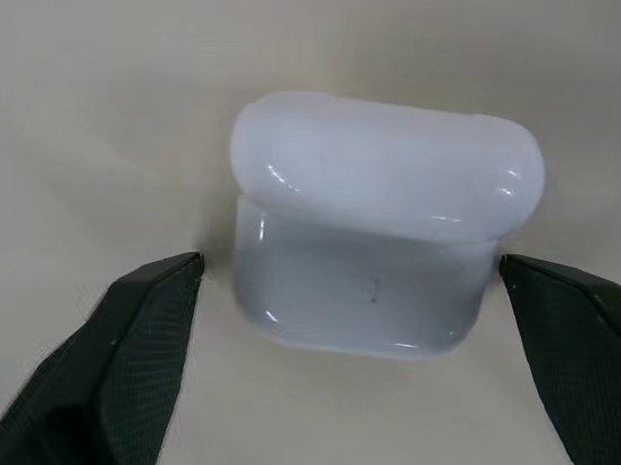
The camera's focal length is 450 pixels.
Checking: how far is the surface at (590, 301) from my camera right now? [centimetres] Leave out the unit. 6.8
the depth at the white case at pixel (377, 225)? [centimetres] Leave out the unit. 7.3
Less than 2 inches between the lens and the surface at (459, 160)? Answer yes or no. no
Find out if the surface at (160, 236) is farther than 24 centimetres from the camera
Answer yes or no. no
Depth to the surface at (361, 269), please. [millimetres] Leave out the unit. 83
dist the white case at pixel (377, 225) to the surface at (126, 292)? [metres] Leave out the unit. 0.041
